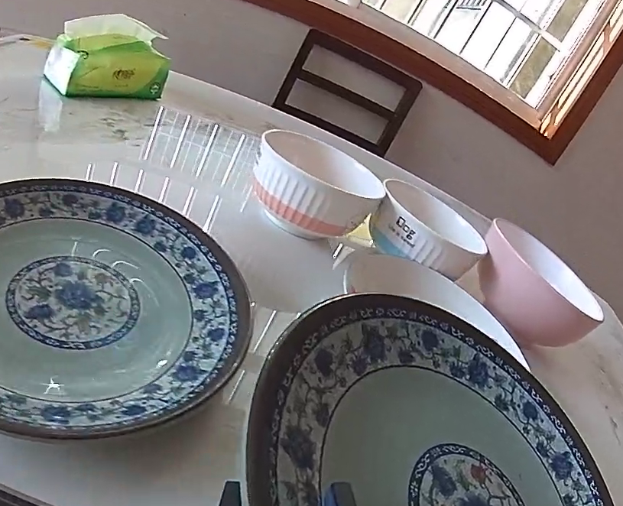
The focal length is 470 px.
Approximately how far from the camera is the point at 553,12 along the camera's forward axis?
1313mm

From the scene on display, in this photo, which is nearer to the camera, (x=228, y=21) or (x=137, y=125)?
(x=137, y=125)

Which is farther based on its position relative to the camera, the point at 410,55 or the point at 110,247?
the point at 410,55

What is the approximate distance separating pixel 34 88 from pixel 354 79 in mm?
938

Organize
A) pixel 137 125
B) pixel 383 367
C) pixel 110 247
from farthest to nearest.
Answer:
pixel 137 125
pixel 110 247
pixel 383 367

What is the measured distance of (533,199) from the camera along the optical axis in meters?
1.430

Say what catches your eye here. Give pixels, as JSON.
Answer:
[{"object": "white ribbed bowl", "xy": [431, 232]}]

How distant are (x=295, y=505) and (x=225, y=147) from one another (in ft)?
1.474

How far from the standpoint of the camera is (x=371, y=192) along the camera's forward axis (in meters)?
0.417

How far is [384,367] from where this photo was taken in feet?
0.603

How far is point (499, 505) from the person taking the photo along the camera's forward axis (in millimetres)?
170

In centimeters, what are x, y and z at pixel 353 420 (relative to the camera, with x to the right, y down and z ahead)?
(1.5, 5.9, 15.8)

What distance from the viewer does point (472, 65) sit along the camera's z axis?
1.358 metres

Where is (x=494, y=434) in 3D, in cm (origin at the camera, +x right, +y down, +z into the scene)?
(8.8, 8.1, 19.7)

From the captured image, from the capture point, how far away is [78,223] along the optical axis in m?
0.262

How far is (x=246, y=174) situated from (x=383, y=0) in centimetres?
113.9

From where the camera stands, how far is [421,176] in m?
1.390

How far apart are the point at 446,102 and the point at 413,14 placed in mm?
339
